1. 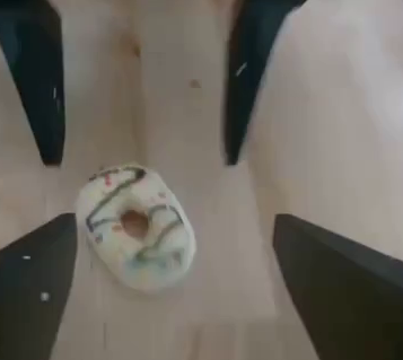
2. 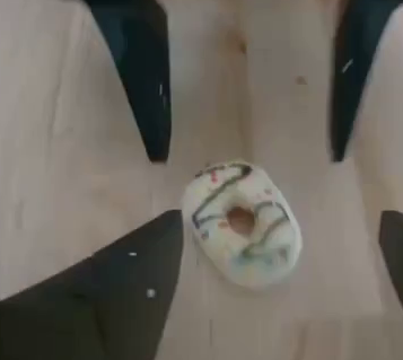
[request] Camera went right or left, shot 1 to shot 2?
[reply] left
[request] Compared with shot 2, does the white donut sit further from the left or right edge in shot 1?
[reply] right
